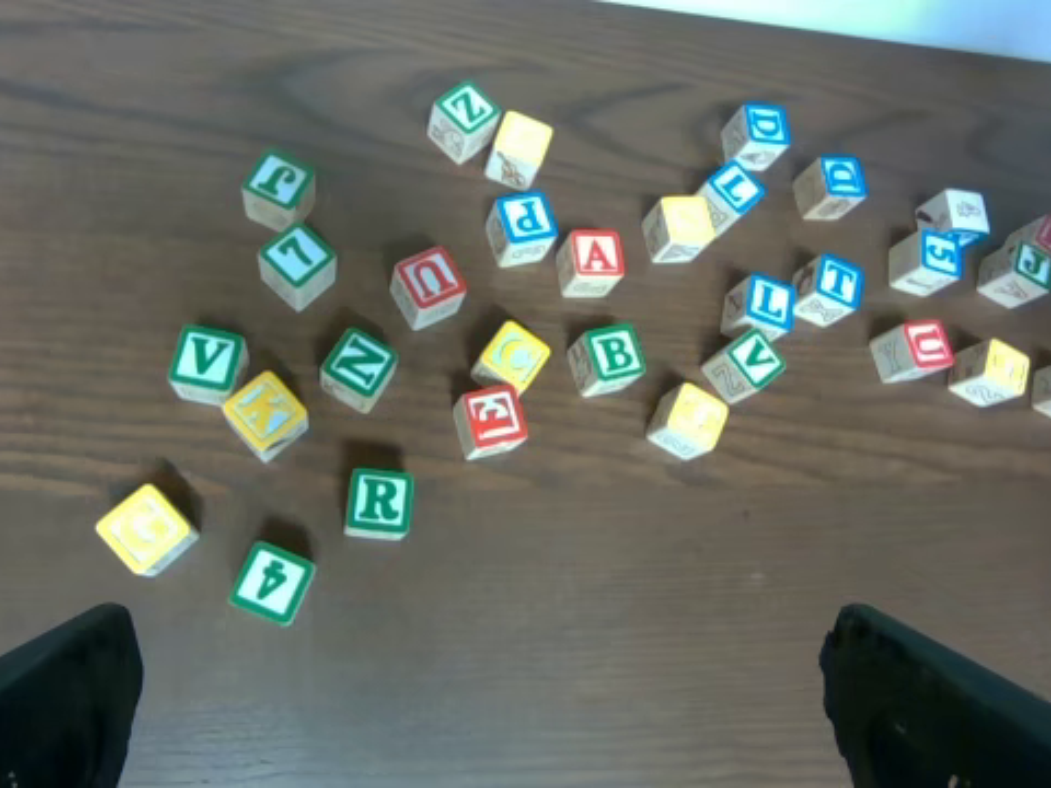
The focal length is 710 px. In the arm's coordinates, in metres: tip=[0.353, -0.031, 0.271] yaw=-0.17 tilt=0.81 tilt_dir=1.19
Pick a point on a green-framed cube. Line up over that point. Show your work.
Green-framed cube: pixel (204, 368)
Going straight down, the gripper lands at: (350, 637)
Offset right in the image: about -0.080 m
Offset up in the image: about 0.122 m
Image right, in the arm's axes = (cos(yaw), sin(yaw)) = (cos(-0.17), sin(-0.17)) = (0.986, -0.169)
Image up, in the arm's axes = (-sin(yaw), cos(yaw)) = (0.169, 0.986)
Move = offset right * image right + offset up * image up = -0.080 * (0.986, -0.169) + 0.122 * (0.169, 0.986) = (-0.058, 0.134) m
New position = tip + move = (0.353, -0.031) + (-0.058, 0.134) = (0.295, 0.103) m
Distance to move = sqrt((-0.058)^2 + 0.134^2) = 0.146 m
Lined up to begin with (within 0.02 m)? 0.146 >= 0.02, so no
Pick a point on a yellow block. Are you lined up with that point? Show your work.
Yellow block: pixel (263, 412)
Going straight down, the gripper lands at: (350, 637)
Offset right in the image: about -0.050 m
Offset up in the image: about 0.103 m
Image right, in the arm's axes = (cos(yaw), sin(yaw)) = (cos(-0.17), sin(-0.17)) = (0.986, -0.169)
Image up, in the arm's axes = (-sin(yaw), cos(yaw)) = (0.169, 0.986)
Move = offset right * image right + offset up * image up = -0.050 * (0.986, -0.169) + 0.103 * (0.169, 0.986) = (-0.032, 0.110) m
New position = tip + move = (0.353, -0.031) + (-0.032, 0.110) = (0.321, 0.079) m
Distance to move = sqrt((-0.032)^2 + 0.110^2) = 0.115 m
Lined up (within 0.02 m)? 0.115 >= 0.02, so no
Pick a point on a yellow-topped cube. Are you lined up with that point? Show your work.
Yellow-topped cube: pixel (147, 532)
Going straight down, the gripper lands at: (350, 637)
Offset right in the image: about -0.095 m
Offset up in the image: about 0.043 m
Image right, in the arm's axes = (cos(yaw), sin(yaw)) = (cos(-0.17), sin(-0.17)) = (0.986, -0.169)
Image up, in the arm's axes = (-sin(yaw), cos(yaw)) = (0.169, 0.986)
Move = offset right * image right + offset up * image up = -0.095 * (0.986, -0.169) + 0.043 * (0.169, 0.986) = (-0.086, 0.058) m
New position = tip + move = (0.353, -0.031) + (-0.086, 0.058) = (0.267, 0.027) m
Distance to move = sqrt((-0.086)^2 + 0.058^2) = 0.104 m
Lined up (within 0.02 m)? 0.104 >= 0.02, so no
